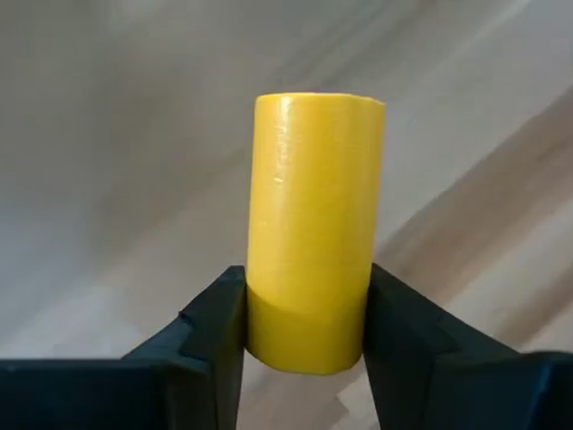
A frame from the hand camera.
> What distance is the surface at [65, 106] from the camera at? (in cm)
14.7 cm
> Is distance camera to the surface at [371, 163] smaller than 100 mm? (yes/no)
Yes
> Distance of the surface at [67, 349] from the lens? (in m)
0.153 m
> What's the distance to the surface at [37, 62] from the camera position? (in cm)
14.4 cm
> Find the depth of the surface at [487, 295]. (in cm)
19.0 cm
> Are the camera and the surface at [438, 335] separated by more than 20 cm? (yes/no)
No
